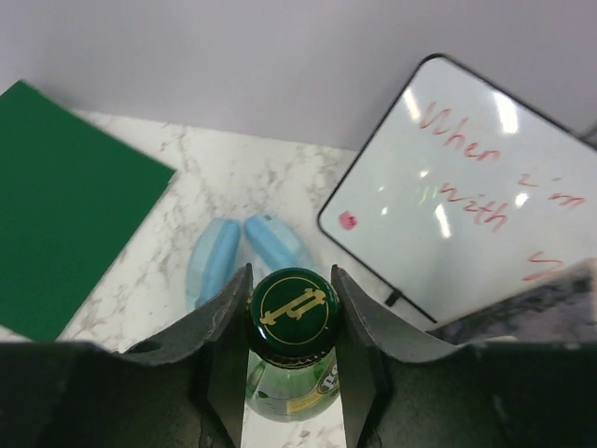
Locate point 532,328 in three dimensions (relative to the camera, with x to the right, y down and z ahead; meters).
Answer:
(0.211, 0.093, 0.324)

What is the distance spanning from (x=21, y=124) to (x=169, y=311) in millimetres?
368

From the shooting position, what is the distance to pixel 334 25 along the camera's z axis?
47.2cm

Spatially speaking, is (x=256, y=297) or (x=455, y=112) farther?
(x=455, y=112)

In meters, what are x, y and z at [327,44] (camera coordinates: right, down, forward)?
(0.042, -0.247, 0.497)

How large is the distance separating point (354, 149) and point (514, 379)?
67.9 centimetres

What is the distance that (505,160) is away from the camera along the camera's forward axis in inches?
17.85

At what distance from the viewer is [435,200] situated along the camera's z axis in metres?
0.50

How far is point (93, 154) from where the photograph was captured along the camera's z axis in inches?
22.73

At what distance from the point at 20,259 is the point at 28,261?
1.0 cm

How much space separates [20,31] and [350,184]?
20.69 inches

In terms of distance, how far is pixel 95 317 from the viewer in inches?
19.83

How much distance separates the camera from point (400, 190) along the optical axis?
517 mm

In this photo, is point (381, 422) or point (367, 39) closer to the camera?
point (381, 422)

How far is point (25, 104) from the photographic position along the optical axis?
0.56 metres

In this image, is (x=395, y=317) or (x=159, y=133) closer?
(x=395, y=317)

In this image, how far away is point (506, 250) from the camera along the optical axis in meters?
0.47

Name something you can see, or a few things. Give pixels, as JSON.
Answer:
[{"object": "green glass bottle", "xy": [291, 373]}]
